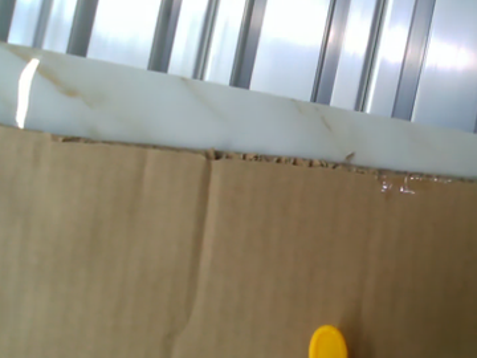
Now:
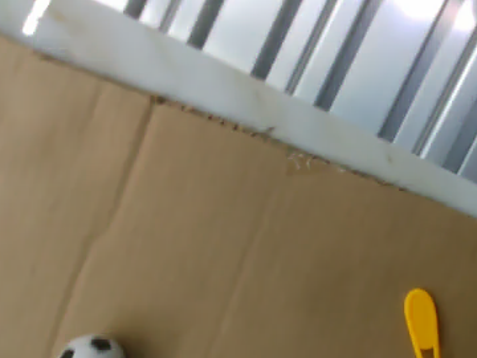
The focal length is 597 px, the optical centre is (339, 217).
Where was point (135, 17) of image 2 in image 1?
[162, 71]
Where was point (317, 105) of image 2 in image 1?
[396, 117]
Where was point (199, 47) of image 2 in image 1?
[244, 87]
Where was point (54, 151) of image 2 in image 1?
[103, 246]
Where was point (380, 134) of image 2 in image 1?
[476, 131]
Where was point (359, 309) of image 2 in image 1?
out of view
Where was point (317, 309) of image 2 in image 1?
[461, 352]
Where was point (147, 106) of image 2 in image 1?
[205, 165]
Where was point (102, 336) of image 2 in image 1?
out of view
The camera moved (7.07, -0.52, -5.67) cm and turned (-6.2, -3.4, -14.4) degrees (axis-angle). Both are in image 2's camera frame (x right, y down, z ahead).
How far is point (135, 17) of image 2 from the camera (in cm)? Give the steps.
Same point in image 1: (162, 71)
Lens distortion: small
Corrected for the turn = (162, 71) rotated by (6.2, 3.4, 14.4) degrees = (245, -33)
Shift in x = 245 - 135 = 110 px
Pixels from centre = 245 - 339 = -94 px
Depth = (focal length × move right - pixels from centre × move ahead) / shift = (597 × 7.07 - (-94) × (-5.67)) / 110 = (4220.79 - 532.98) / 110 = 3687.81 / 110 = 33.5 cm
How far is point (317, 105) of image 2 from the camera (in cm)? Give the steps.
Same point in image 1: (396, 117)
Lens distortion: small
Corrected for the turn = (396, 117) rotated by (6.2, 3.4, 14.4) degrees = (466, 71)
Shift in x = 466 - 317 = 149 px
Pixels from centre = 466 - 339 = 127 px
Depth = (focal length × move right - pixels from centre × move ahead) / shift = (597 × 7.07 - 127 × (-5.67)) / 149 = (4220.79 - (-720.09)) / 149 = 4940.88 / 149 = 33.2 cm
